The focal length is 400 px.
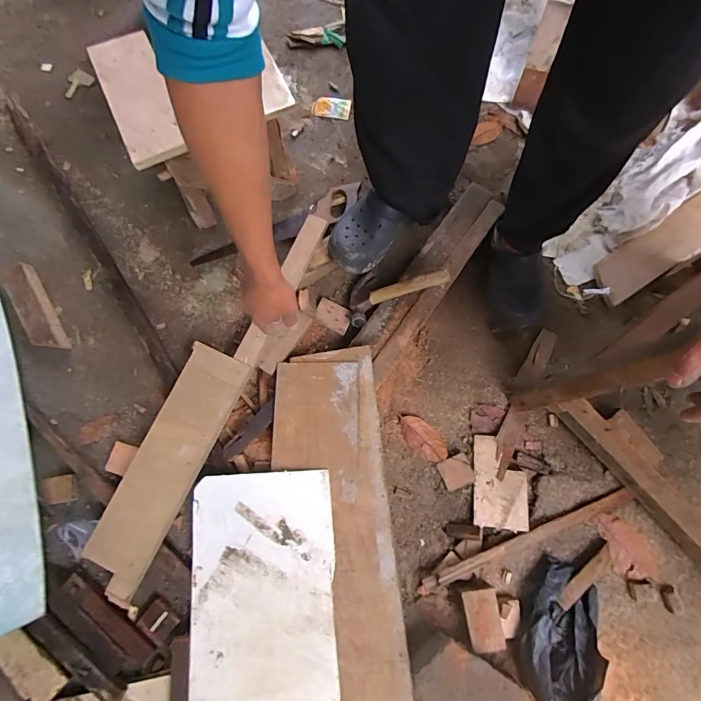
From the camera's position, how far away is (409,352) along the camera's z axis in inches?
34.46

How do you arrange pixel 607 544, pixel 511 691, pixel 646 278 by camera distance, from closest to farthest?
pixel 511 691, pixel 607 544, pixel 646 278

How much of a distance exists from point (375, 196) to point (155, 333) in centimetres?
55.4

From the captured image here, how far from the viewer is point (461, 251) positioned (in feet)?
2.946

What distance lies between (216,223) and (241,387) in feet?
1.379

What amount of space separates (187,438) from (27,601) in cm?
32.5

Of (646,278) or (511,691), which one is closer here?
(511,691)

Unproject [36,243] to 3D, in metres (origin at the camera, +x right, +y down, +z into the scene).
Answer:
(-0.726, -0.248, 0.926)

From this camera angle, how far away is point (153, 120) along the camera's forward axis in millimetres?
714

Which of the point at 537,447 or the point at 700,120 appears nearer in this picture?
the point at 537,447

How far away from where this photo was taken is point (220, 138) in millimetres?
345

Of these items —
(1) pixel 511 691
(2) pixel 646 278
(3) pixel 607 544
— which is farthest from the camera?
(2) pixel 646 278

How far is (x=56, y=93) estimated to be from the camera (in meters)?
1.062

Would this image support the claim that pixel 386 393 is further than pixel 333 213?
No

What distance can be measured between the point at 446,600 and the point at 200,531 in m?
0.481

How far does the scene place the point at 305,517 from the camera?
0.728 metres

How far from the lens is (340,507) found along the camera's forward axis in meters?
0.732

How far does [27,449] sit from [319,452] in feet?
1.760

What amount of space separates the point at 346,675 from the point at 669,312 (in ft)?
2.784

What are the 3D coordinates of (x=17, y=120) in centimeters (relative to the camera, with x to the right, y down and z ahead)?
(-86.0, -59.6, 103.5)

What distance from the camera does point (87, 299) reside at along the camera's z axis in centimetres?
89.6

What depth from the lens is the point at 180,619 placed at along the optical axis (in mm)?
732

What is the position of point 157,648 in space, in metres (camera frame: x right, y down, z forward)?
(-0.348, 0.535, 0.720)
